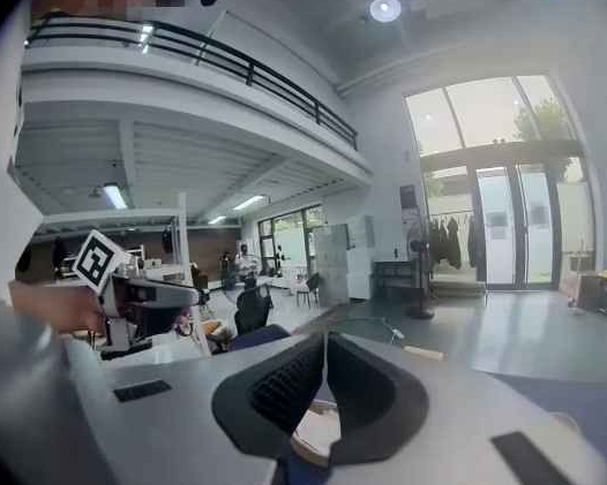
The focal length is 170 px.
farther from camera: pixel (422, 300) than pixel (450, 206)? nope
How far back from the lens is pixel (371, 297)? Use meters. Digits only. 3.11
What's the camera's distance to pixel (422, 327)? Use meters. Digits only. 1.81
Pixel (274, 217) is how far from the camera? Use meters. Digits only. 5.50
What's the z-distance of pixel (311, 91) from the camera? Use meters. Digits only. 2.67
